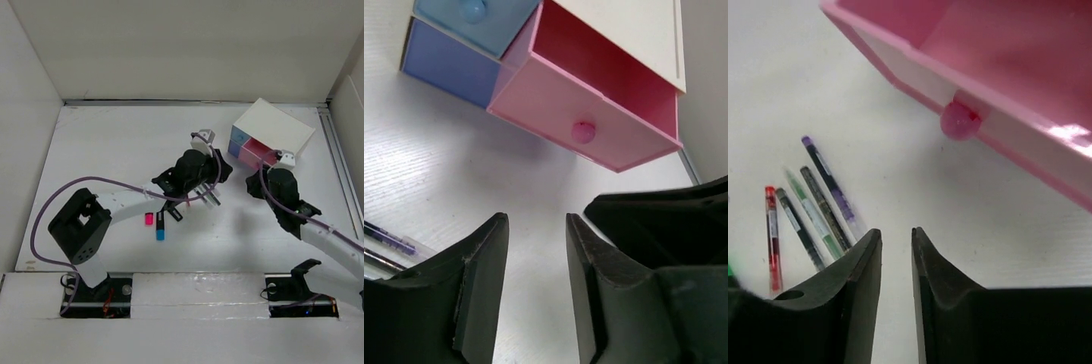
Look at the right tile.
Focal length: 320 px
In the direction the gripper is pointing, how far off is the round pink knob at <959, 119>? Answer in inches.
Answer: 1.5 inches ahead.
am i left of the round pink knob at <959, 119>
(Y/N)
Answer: Y.
